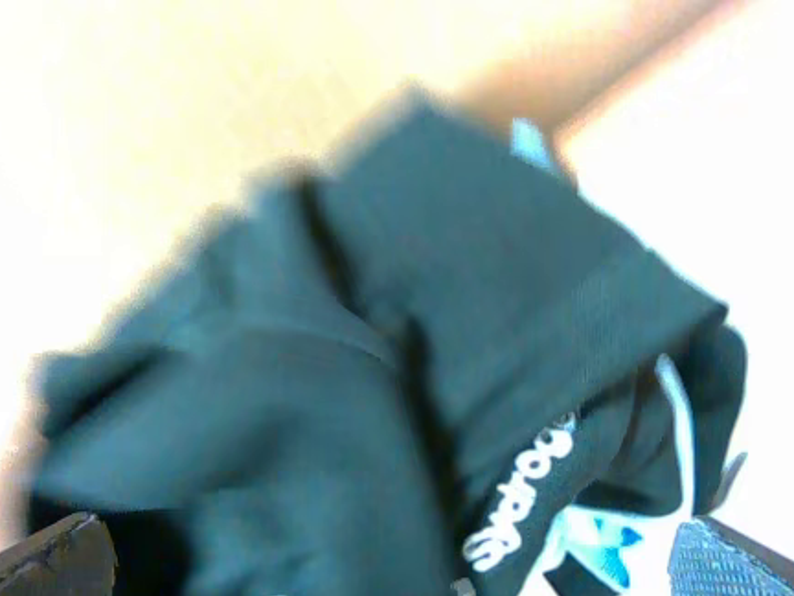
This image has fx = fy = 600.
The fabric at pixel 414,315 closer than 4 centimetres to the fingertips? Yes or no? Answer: No
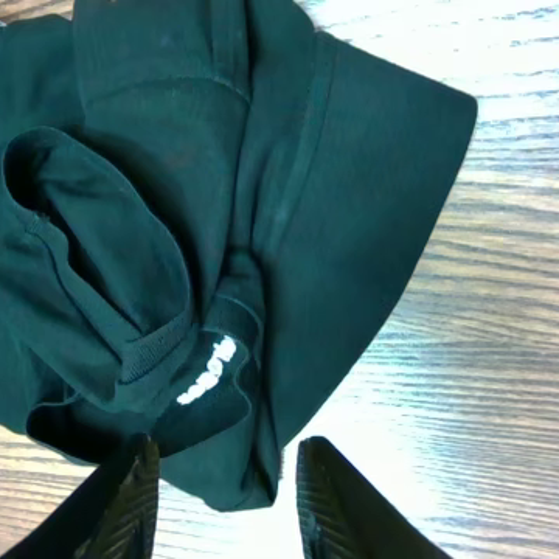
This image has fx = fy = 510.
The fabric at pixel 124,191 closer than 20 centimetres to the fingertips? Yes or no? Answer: Yes
